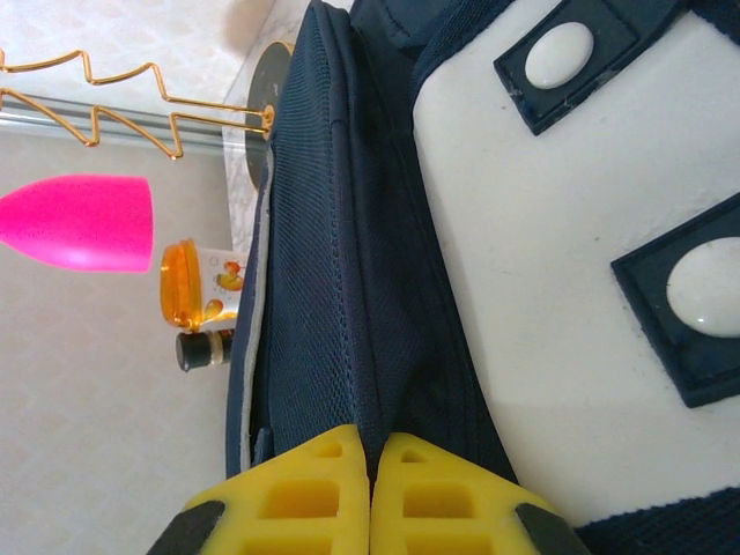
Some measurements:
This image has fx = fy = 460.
[request] The point at <716, 24> further away than the point at <406, 224>? Return a boolean.
[reply] False
[request] Is the point at <163, 192> set back farther from the camera than the point at <570, 116>? Return a boolean.
[reply] True
[request] does the camera sit more than 11 centimetres from the point at <293, 459>
Return a boolean.
[reply] False
[request] Report the point-to-point distance between the point at <293, 459> and the point at <716, 24>. Reply in plain English.
[reply] The point at <293, 459> and the point at <716, 24> sit about 9.6 centimetres from each other.
